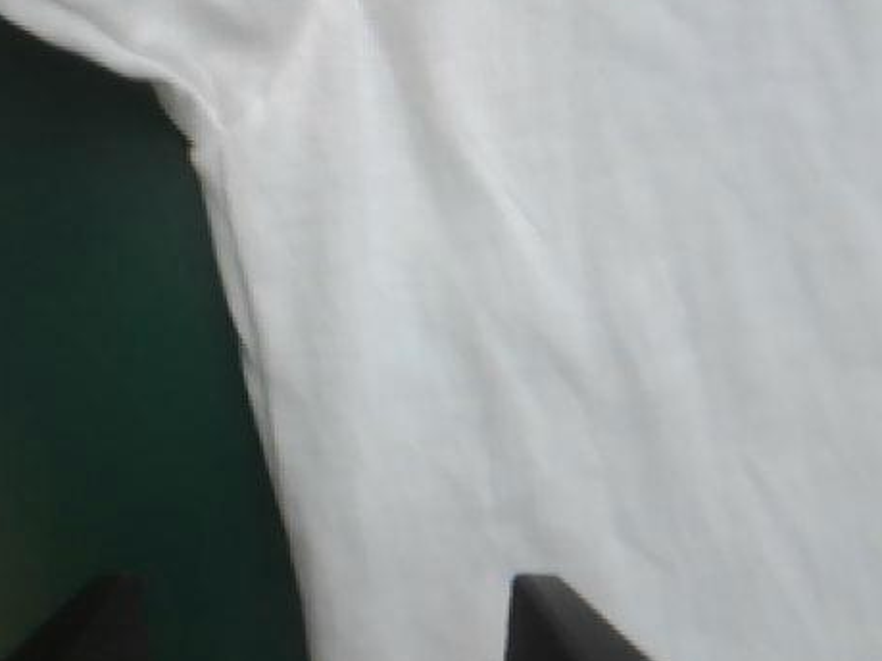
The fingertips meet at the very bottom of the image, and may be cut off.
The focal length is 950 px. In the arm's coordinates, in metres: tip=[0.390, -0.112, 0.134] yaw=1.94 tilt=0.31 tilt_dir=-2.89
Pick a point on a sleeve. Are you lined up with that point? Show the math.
Sleeve: at (210, 41)
Going straight down, the gripper lands at: (322, 547)
Offset right in the picture ≈ -0.018 m
Offset up in the picture ≈ 0.093 m
Picture right, in the arm's axes = (cos(yaw), sin(yaw)) = (cos(1.94), sin(1.94)) = (-0.361, 0.933)
Picture up, in the arm's axes = (-sin(yaw), cos(yaw)) = (-0.933, -0.361)
Move = offset right * picture right + offset up * picture up = -0.018 * (-0.361, 0.933) + 0.093 * (-0.933, -0.361) = (-0.080, -0.050) m
Target = tip + move = (0.390, -0.112) + (-0.080, -0.050) = (0.310, -0.162) m
Length of the move = sqrt((-0.080)^2 + (-0.050)^2) = 0.094 m
Lined up (within 0.02 m)? 0.094 >= 0.02, so no
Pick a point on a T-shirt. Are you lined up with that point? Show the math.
T-shirt: at (583, 256)
Going straight down, the gripper lands at: (322, 547)
Offset right in the picture ≈ 0.049 m
Offset up in the picture ≈ 0.052 m
Picture right, in the arm's axes = (cos(yaw), sin(yaw)) = (cos(1.94), sin(1.94)) = (-0.361, 0.933)
Picture up, in the arm's axes = (-sin(yaw), cos(yaw)) = (-0.933, -0.361)
Move = offset right * picture right + offset up * picture up = 0.049 * (-0.361, 0.933) + 0.052 * (-0.933, -0.361) = (-0.066, 0.027) m
Target = tip + move = (0.390, -0.112) + (-0.066, 0.027) = (0.324, -0.085) m
Length of the move = sqrt((-0.066)^2 + 0.027^2) = 0.071 m
Lined up (within 0.02 m)? 0.071 >= 0.02, so no
